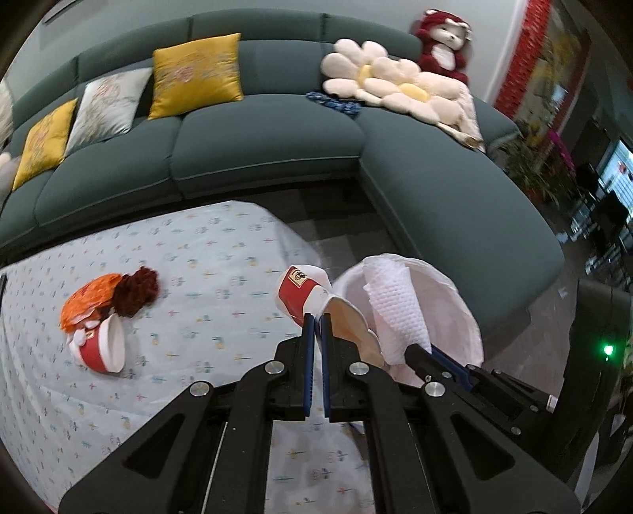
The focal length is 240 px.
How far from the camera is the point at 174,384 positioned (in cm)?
23.8

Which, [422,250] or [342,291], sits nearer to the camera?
[342,291]

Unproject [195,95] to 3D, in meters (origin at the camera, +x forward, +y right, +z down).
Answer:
(0.766, -0.512, -0.677)

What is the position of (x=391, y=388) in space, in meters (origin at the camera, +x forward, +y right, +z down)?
(0.069, 0.024, 0.043)

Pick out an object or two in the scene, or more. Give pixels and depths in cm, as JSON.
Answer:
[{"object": "blue patterned cloth", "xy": [336, 104], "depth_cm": 87.7}]

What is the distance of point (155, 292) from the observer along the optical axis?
0.29 metres

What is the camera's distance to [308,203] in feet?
3.63

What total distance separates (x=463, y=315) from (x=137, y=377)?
0.49 meters

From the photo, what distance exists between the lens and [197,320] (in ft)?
0.97

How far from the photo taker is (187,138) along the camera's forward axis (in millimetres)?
682

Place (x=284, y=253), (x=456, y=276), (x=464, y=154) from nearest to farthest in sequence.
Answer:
(x=284, y=253)
(x=456, y=276)
(x=464, y=154)

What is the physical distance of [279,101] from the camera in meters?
0.87

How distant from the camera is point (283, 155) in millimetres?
761

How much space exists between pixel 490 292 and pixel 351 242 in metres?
0.61

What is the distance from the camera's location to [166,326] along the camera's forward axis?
0.28 meters

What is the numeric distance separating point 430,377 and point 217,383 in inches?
9.58

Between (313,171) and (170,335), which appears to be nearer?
(170,335)

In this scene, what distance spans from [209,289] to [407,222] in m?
0.54
